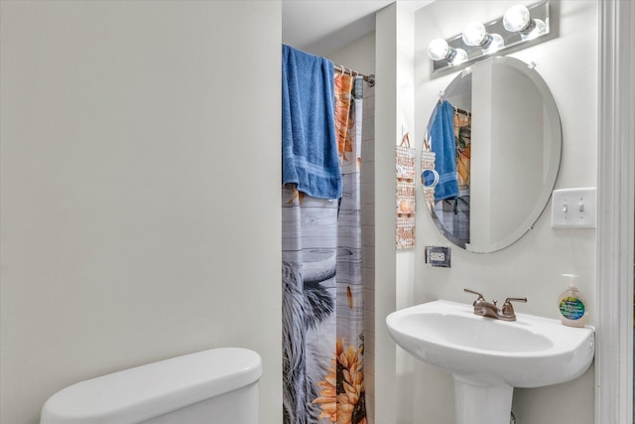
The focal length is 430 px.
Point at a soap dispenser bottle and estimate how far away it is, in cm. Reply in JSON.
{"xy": [572, 304], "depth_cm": 126.0}
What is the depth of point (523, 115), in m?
1.415
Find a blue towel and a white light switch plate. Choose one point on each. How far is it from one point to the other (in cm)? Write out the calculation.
Blue towel: at (308, 124), depth ≈ 159.8 cm
White light switch plate: at (573, 208), depth ≈ 128.8 cm
Difference across the image ≈ 86.0 cm
Depth difference = 159.8 - 128.8 = 31.0 cm
Straight-line distance = sqrt(difference across the image^2 + depth difference^2) = sqrt(86.0^2 + 31.0^2) = 91.4 cm
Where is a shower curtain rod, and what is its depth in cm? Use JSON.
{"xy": [355, 73], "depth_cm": 176.4}
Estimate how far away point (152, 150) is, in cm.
106.1
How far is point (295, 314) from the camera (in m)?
1.560
